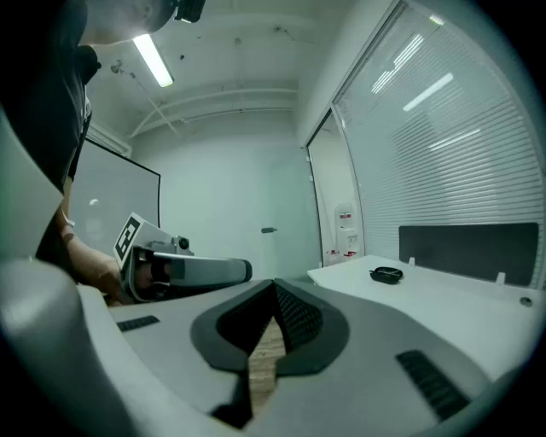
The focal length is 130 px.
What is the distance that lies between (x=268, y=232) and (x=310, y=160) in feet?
4.308

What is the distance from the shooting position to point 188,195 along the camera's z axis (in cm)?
177.9

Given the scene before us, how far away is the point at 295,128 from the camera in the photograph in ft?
6.762

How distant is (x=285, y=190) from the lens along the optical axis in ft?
6.141

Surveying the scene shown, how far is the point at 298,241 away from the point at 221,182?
143.8 centimetres

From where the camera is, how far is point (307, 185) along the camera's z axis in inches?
74.84

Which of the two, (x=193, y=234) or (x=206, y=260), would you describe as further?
(x=193, y=234)

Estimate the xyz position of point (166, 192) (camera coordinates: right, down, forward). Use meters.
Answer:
(-1.754, -0.409, 1.751)

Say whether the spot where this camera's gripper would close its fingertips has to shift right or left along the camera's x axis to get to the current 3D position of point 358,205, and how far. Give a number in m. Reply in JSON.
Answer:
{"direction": "right", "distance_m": 0.760}

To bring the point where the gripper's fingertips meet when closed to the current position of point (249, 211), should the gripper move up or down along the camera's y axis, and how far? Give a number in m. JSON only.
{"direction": "up", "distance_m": 0.139}

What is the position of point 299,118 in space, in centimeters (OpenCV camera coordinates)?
(46.2, -171.7, 188.6)

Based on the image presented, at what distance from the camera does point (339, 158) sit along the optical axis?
2201 millimetres

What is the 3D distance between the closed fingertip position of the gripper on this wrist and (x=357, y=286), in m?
0.669

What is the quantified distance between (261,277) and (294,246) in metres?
0.659

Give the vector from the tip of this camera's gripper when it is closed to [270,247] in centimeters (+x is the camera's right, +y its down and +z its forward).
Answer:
(-3.8, 37.0, 168.1)

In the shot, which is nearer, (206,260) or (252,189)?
(206,260)

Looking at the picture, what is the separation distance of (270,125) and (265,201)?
1.415 meters

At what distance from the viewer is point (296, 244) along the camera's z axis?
1.812 metres

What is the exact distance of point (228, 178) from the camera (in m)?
1.843

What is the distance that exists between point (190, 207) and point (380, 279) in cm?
224.8

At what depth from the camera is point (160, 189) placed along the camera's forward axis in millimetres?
1747

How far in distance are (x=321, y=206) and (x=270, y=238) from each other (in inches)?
39.88

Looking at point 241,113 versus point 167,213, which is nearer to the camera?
point 167,213

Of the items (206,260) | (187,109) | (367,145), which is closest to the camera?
(206,260)

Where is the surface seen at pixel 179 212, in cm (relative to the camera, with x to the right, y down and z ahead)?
(-145.5, -8.0, 174.6)

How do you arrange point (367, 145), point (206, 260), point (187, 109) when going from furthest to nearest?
point (187, 109), point (367, 145), point (206, 260)

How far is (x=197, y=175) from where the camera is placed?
181.5cm
